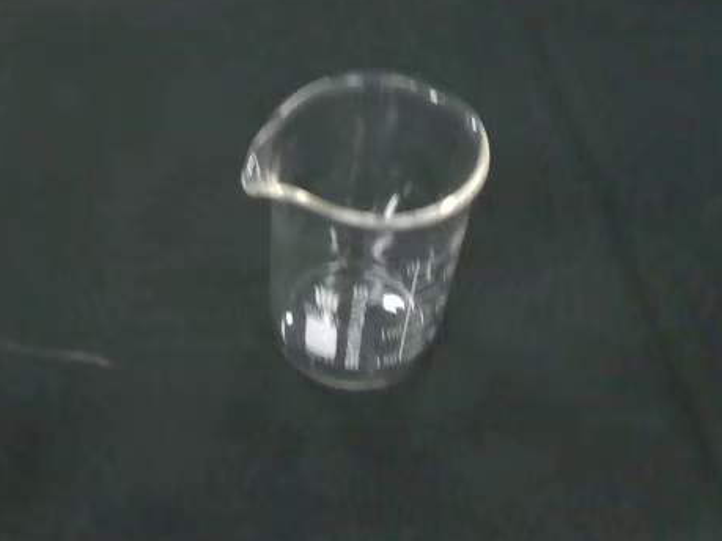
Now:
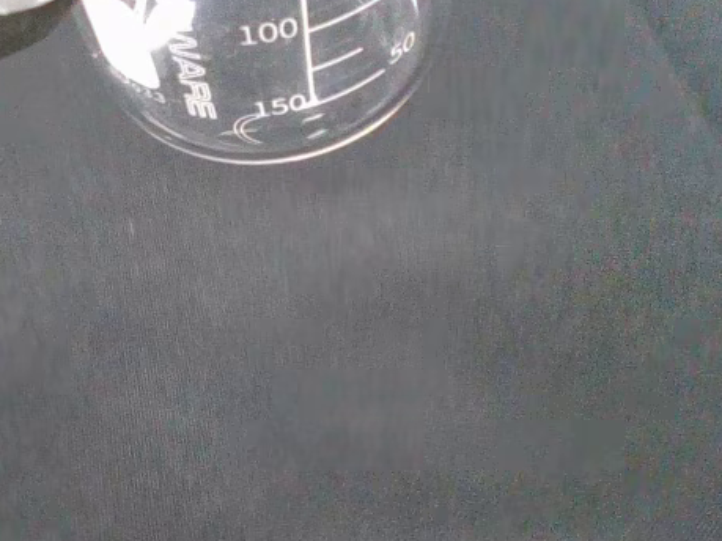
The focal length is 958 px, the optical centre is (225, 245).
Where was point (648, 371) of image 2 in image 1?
[537, 363]
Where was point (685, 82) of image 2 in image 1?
[602, 192]
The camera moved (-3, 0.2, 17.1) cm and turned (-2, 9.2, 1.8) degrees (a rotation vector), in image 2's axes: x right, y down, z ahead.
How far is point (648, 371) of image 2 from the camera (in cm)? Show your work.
In image 1: (537, 363)
Lens distortion: small
Without the rotation = (537, 363) rotated by (2, -9.2, -1.8) degrees = (376, 318)
Parallax in x = 376 - 648 = -272 px
Pixels from centre = 376 - 225 = 151 px
Depth = (focal length * move right - pixels from centre * move ahead) / parallax = (958 * (-3) - 151 * 17.1) / (-272) = (-2874 - 2582.1) / (-272) = -5456.1 / (-272) = 20.1 cm
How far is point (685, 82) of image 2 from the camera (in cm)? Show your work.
In image 1: (602, 192)
Lens distortion: small
Without the rotation = (602, 192) rotated by (2, -9.2, -1.8) degrees = (432, 153)
Parallax in x = 432 - 685 = -253 px
Pixels from centre = 432 - 225 = 207 px
Depth = (focal length * move right - pixels from centre * move ahead) / parallax = (958 * (-3) - 207 * 17.1) / (-253) = (-2874 - 3539.7) / (-253) = -6413.7 / (-253) = 25.4 cm
